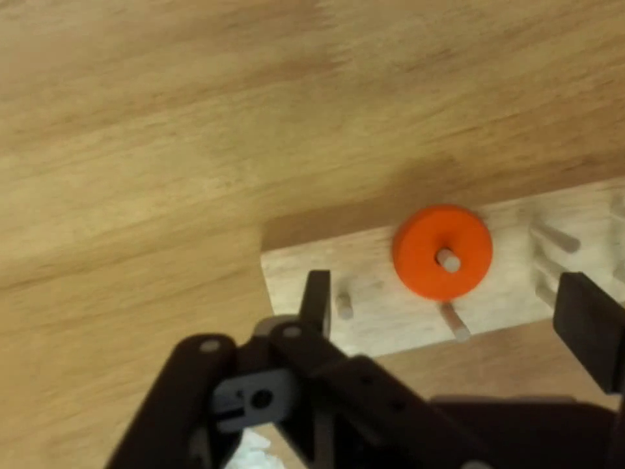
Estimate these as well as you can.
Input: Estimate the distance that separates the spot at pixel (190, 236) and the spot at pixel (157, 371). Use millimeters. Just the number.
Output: 61
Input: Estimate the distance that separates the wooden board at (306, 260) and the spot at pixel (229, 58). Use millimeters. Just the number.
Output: 79
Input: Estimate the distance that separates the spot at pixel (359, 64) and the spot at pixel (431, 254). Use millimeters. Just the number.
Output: 76
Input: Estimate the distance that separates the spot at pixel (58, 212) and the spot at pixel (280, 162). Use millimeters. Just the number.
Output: 84
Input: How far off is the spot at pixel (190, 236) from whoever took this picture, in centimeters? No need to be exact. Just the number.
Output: 19
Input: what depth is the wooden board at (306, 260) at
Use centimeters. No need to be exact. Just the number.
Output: 19
